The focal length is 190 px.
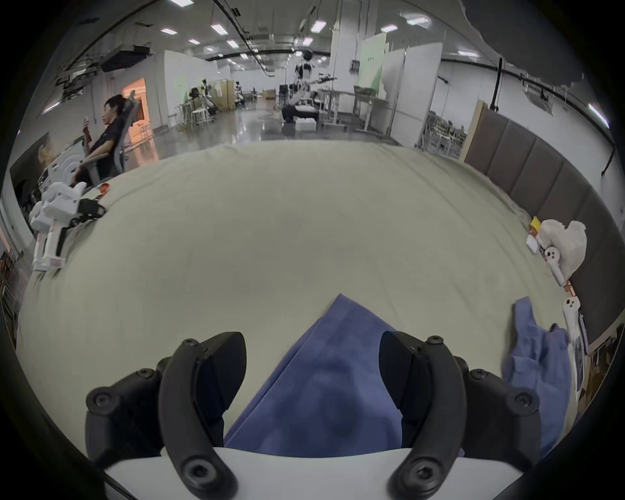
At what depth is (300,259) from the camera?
202mm

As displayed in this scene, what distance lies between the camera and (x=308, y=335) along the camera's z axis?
0.473 feet

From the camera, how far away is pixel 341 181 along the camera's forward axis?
34.0 cm

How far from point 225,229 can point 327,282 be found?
0.497 ft

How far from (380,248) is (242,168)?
13.07 inches

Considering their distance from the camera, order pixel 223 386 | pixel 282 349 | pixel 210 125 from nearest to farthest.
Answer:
pixel 223 386 → pixel 282 349 → pixel 210 125

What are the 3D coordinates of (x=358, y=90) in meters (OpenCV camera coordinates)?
(0.787, -2.761, 2.341)

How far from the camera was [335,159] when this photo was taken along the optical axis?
1.402ft

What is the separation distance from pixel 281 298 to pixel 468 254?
0.288 m

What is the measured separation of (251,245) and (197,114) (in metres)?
5.325

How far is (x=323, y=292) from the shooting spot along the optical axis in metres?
0.176

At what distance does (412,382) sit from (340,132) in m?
3.377

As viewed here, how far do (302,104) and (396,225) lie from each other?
382.9 centimetres

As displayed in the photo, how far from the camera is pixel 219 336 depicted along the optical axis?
0.296 ft

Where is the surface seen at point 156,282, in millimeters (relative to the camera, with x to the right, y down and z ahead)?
(-181, 37, 162)

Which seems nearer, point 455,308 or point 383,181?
point 455,308

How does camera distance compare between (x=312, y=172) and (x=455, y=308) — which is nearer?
(x=455, y=308)

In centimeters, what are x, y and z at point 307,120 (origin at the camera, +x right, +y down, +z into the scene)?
(-8.4, -209.7, 250.4)

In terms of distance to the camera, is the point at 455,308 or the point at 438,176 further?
the point at 438,176

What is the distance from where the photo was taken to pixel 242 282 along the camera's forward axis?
175mm

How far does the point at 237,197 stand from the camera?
28.0 cm

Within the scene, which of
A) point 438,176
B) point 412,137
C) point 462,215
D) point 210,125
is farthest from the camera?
point 210,125

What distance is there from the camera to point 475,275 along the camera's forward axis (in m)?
0.199
